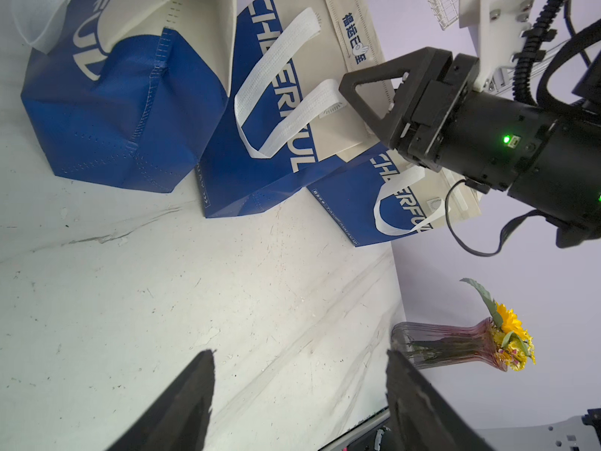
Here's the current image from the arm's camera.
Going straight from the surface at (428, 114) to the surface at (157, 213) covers 12 inches.
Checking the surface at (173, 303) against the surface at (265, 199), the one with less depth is the surface at (173, 303).
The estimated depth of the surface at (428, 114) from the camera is 7 inches.
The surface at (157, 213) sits 12 inches from the camera.
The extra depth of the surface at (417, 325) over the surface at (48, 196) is 15 inches.
